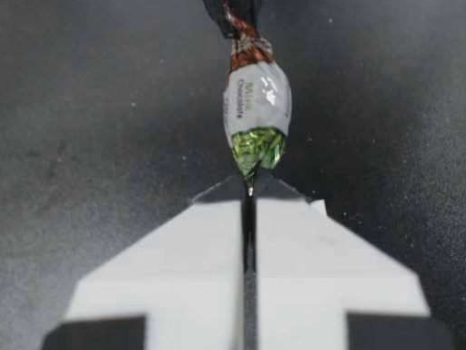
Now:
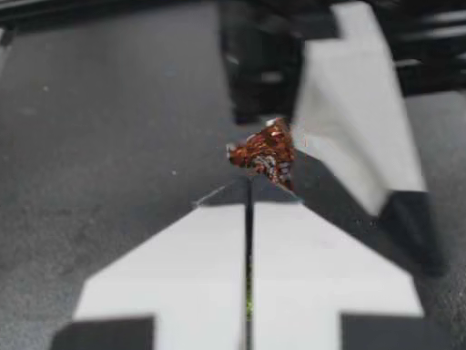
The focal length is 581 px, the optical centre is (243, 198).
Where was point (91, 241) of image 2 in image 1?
[61, 179]
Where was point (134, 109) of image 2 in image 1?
[87, 42]
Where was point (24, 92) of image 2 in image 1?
out of view
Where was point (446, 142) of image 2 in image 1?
[390, 51]
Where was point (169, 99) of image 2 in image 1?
[121, 29]
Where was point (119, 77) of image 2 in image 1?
[68, 8]
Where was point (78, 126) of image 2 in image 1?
[34, 64]
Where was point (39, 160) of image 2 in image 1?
[0, 103]
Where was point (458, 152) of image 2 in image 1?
[401, 60]
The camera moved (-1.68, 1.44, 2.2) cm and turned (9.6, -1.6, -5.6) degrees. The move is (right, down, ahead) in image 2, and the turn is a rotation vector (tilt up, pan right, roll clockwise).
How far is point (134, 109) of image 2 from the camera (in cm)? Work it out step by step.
Same point in image 1: (87, 42)
Lens distortion: small
Corrected for the turn = (87, 42) rotated by (-9.6, 1.6, 5.6) degrees = (120, 130)
Disparity in y = 130 - 109 = 21 px
Pixels from centre = 130 - 198 = -68 px
Depth = (focal length · move down - pixels from centre · move ahead) / disparity = (581 · 1.44 - (-68) · 2.2) / 21 = (836.64 - (-149.6)) / 21 = 986.24 / 21 = 47.0 cm
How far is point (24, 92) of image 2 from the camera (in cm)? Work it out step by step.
Same point in image 1: out of view, so can't triangulate
Estimated depth ≈ 52.1 cm
